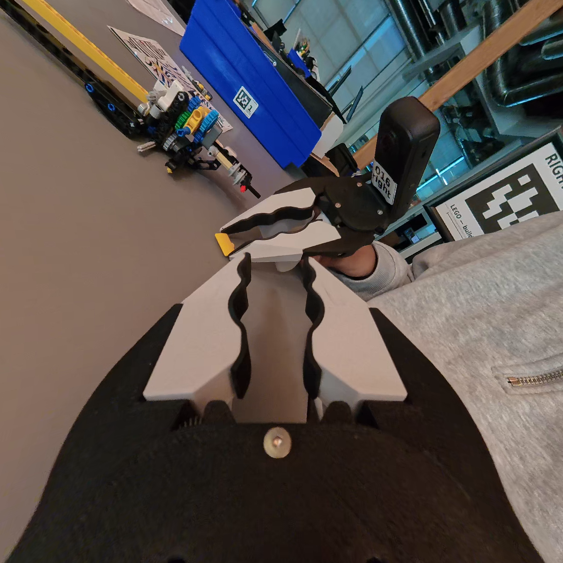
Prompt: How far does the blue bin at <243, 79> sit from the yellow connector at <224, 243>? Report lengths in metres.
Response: approx 0.385 metres

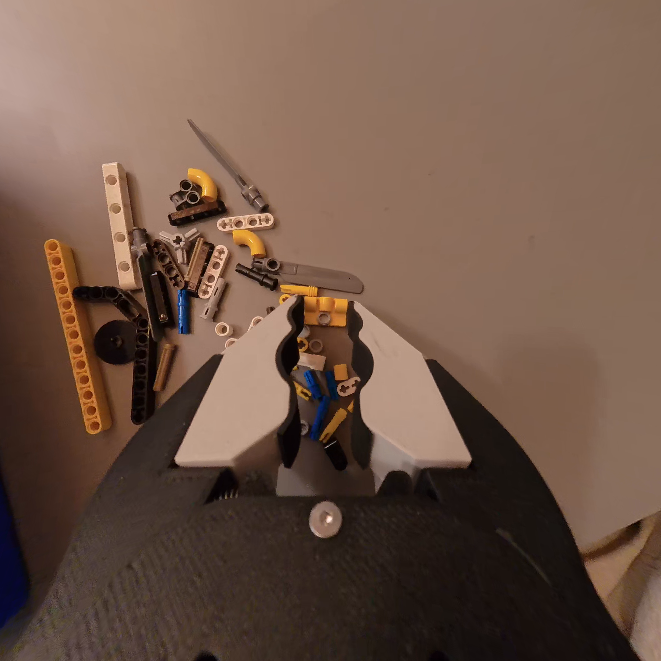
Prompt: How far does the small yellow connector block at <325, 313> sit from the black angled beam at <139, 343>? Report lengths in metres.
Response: approx 0.099 metres

